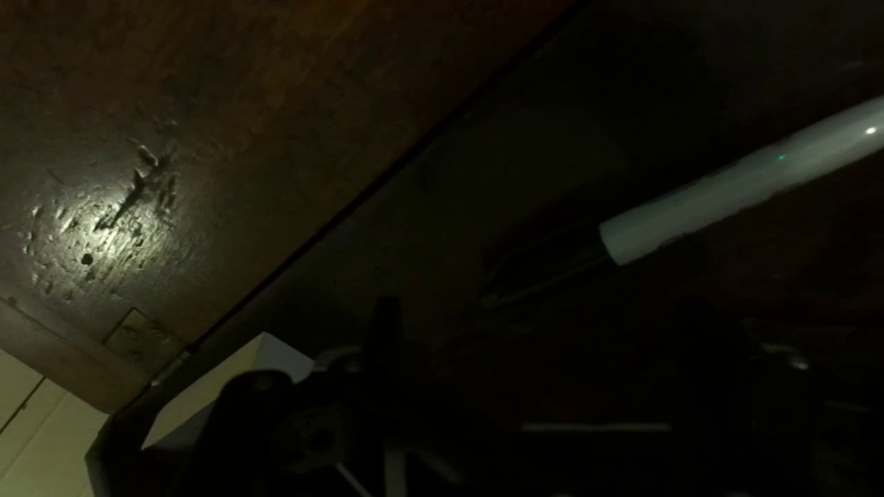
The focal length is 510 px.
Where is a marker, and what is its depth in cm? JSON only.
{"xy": [740, 183], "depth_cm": 14.9}
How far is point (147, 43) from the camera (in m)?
0.159
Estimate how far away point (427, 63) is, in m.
0.150
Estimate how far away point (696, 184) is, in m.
0.156
